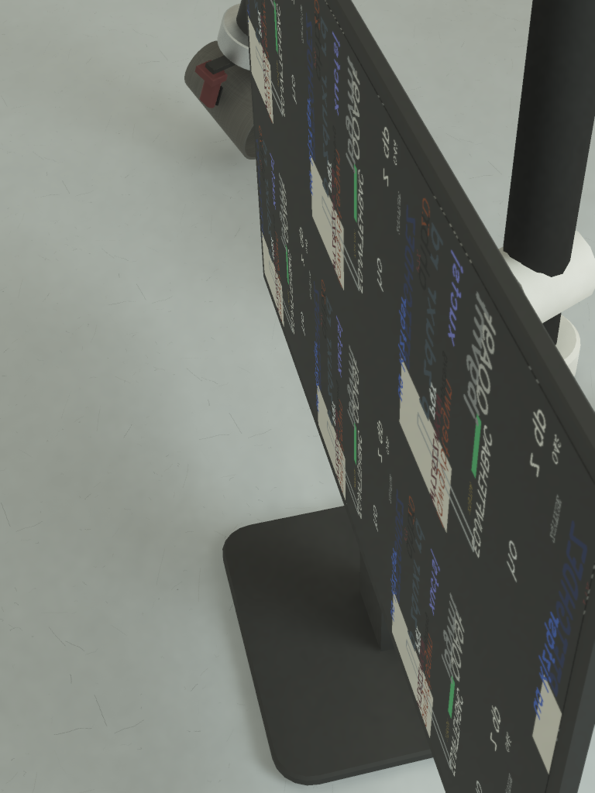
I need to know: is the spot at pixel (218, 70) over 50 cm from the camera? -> Yes.
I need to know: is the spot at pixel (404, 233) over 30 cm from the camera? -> Yes.
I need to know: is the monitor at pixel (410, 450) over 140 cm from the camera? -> No.
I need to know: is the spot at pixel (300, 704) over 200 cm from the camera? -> No.
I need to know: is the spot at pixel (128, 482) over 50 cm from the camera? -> Yes.
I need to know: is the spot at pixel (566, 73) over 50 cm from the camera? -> Yes.
